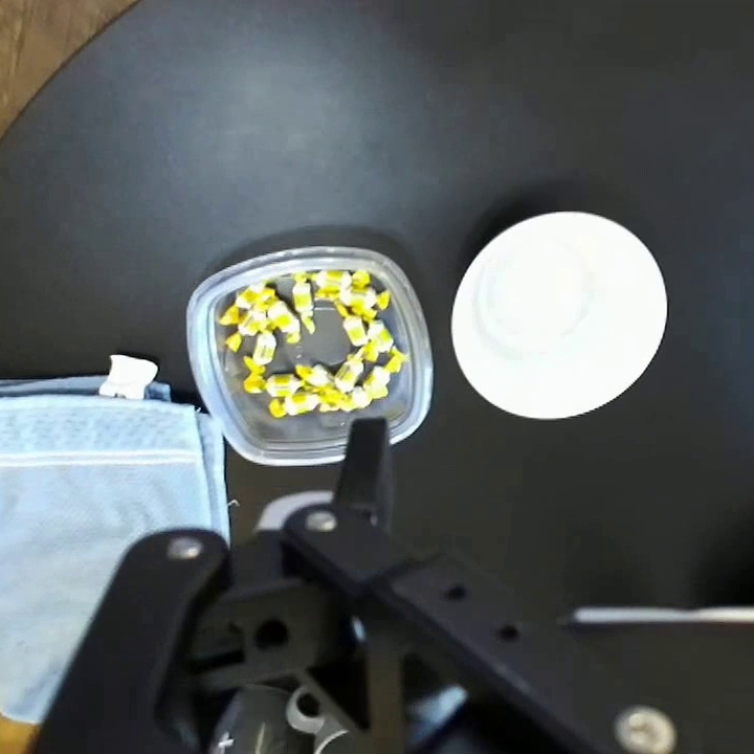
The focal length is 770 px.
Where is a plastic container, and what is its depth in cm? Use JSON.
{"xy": [294, 441], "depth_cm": 66.2}
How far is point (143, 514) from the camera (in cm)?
66.5
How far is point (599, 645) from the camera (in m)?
0.090
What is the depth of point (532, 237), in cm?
59.6
